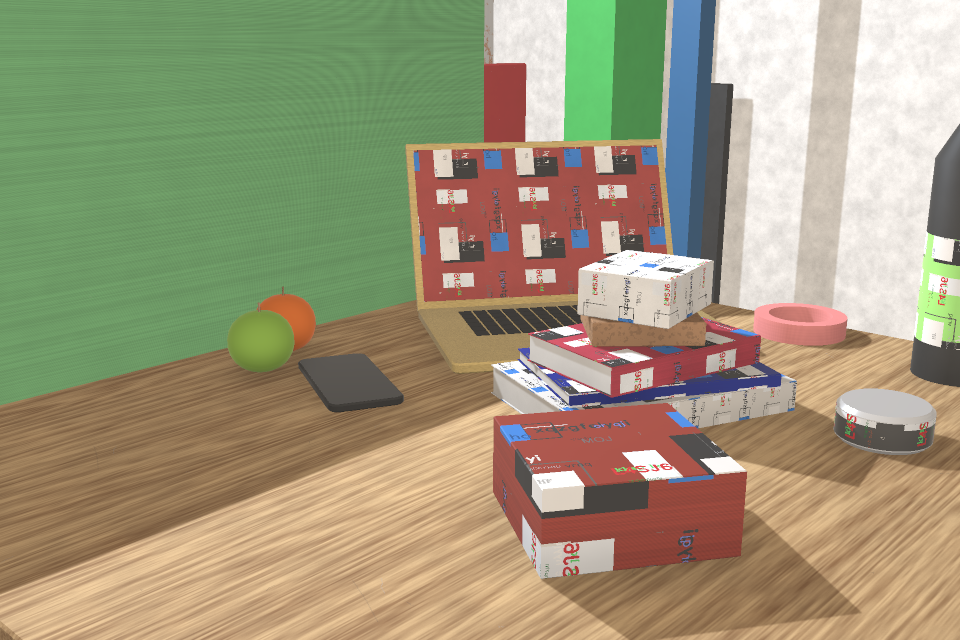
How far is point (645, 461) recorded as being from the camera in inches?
28.45

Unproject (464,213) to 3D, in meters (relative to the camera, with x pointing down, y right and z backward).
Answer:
(-0.141, -0.021, -1.362)

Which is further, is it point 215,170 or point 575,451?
point 215,170

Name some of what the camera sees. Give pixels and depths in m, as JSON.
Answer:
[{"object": "box", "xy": [645, 288], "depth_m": 0.947}, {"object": "book", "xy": [640, 361], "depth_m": 0.928}]

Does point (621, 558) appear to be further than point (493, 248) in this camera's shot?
No

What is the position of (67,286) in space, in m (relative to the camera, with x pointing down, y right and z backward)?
(-0.038, -0.473, -1.180)

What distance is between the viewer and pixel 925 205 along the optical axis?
3.277m

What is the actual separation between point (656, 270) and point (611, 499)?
1.106 feet

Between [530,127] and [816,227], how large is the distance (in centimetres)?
134.1

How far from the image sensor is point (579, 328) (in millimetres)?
1032

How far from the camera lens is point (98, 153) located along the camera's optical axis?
1.178 metres

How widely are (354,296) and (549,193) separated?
33.3 cm

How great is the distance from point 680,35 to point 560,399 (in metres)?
2.250

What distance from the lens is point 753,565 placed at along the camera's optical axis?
71.4 cm

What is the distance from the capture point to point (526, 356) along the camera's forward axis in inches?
40.77

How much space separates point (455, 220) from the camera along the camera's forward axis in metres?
1.359

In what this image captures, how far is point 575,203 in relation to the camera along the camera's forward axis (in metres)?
1.396

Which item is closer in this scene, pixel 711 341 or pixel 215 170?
pixel 711 341
